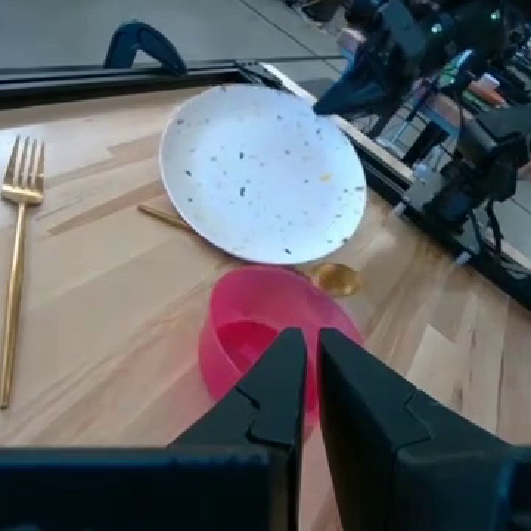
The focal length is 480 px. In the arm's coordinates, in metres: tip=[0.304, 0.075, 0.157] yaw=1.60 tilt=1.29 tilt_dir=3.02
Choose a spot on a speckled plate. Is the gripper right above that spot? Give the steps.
Speckled plate: at (298, 193)
Going straight down, the gripper lands: below the picture
Gap right in the picture ~ 0.084 m
Gap up in the picture ~ 0.362 m
Picture right, in the arm's axes = (cos(yaw), sin(yaw)) = (cos(1.60), sin(1.60)) = (-0.029, 1.000)
Picture up, in the arm's axes = (-sin(yaw), cos(yaw)) = (-1.000, -0.029)
Move = gap right * picture right + gap up * picture up = 0.084 * (-0.029, 1.000) + 0.362 * (-1.000, -0.029) = (-0.364, 0.074) m
Target = tip + move = (0.304, 0.075) + (-0.364, 0.074) = (-0.060, 0.149) m
Length of the move = sqrt((-0.364)**2 + 0.074**2) = 0.371 m
Lined up (within 0.02 m)? 0.371 >= 0.02, so no
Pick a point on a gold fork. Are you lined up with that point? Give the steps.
Gold fork: at (24, 182)
Going straight down, the gripper lands: below the picture
Gap right in the picture ~ -0.140 m
Gap up in the picture ~ 0.250 m
Picture right, in the arm's axes = (cos(yaw), sin(yaw)) = (cos(1.60), sin(1.60)) = (-0.029, 1.000)
Picture up, in the arm's axes = (-sin(yaw), cos(yaw)) = (-1.000, -0.029)
Move = gap right * picture right + gap up * picture up = -0.140 * (-0.029, 1.000) + 0.250 * (-1.000, -0.029) = (-0.246, -0.147) m
Target = tip + move = (0.304, 0.075) + (-0.246, -0.147) = (0.058, -0.072) m
Length of the move = sqrt((-0.246)**2 + (-0.147)**2) = 0.287 m
Lined up (within 0.02 m)? 0.287 >= 0.02, so no
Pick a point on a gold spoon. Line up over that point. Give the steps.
Gold spoon: at (335, 279)
Going straight down, the gripper lands: below the picture
Gap right in the picture ~ 0.136 m
Gap up in the picture ~ 0.282 m
Picture right, in the arm's axes = (cos(yaw), sin(yaw)) = (cos(1.60), sin(1.60)) = (-0.029, 1.000)
Picture up, in the arm's axes = (-sin(yaw), cos(yaw)) = (-1.000, -0.029)
Move = gap right * picture right + gap up * picture up = 0.136 * (-0.029, 1.000) + 0.282 * (-1.000, -0.029) = (-0.286, 0.128) m
Target = tip + move = (0.304, 0.075) + (-0.286, 0.128) = (0.018, 0.203) m
Length of the move = sqrt((-0.286)**2 + 0.128**2) = 0.313 m
Lined up to begin with (within 0.02 m)? 0.313 >= 0.02, so no
